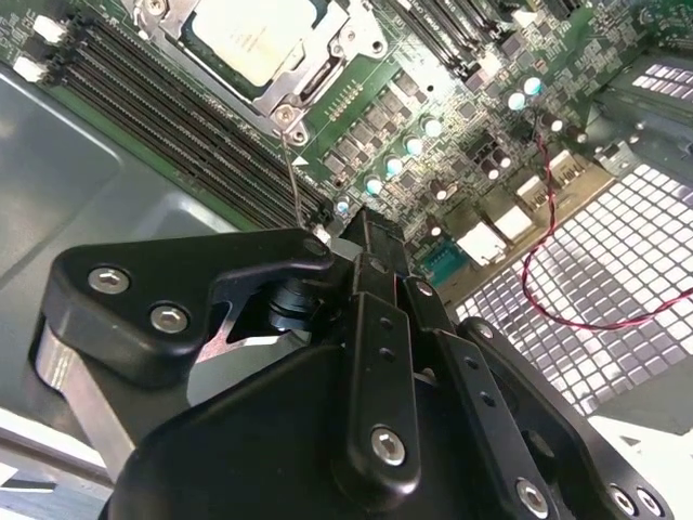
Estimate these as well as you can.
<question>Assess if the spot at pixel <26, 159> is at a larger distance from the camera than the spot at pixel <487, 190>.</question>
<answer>no</answer>
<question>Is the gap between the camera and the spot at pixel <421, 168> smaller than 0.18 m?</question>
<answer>no</answer>
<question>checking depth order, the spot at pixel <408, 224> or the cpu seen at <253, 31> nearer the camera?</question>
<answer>the cpu seen at <253, 31></answer>
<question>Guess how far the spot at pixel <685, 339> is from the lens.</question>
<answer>0.140 m</answer>
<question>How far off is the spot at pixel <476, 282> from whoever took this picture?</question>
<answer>0.232 m</answer>
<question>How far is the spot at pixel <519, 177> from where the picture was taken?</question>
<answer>0.227 m</answer>
